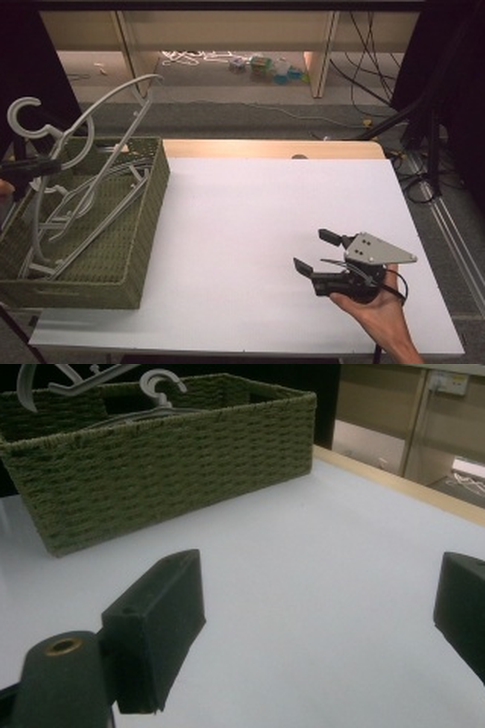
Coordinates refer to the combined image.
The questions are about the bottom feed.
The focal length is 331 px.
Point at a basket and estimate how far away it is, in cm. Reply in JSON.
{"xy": [157, 448], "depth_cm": 36.4}
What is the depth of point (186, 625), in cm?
8.3
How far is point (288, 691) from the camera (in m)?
0.230
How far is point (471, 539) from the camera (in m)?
0.393
